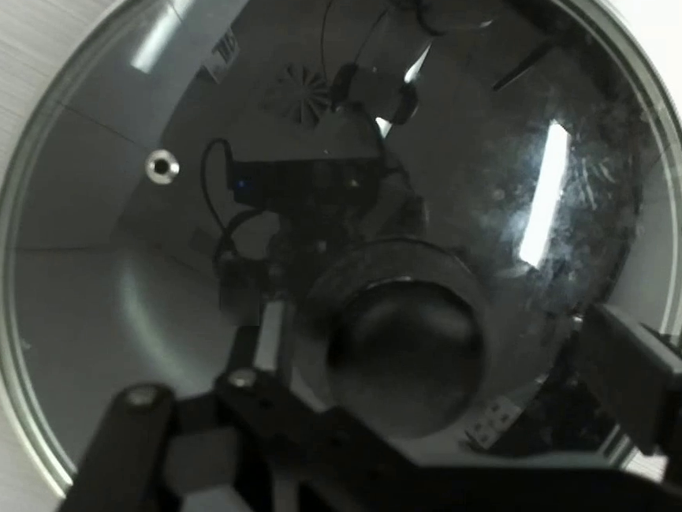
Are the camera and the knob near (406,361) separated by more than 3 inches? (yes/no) Yes.
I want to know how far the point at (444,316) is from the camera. 6.3 inches.
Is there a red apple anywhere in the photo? No, there is no red apple in view.
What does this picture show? A shiny round glass lid with a metal rim and a dark round knob lies on a light surface, reflecting lights and robot equipment, with dark gripper parts in the foreground.
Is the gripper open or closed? The gripper looks open, with its dark jaws apart at the lower left and lower right.
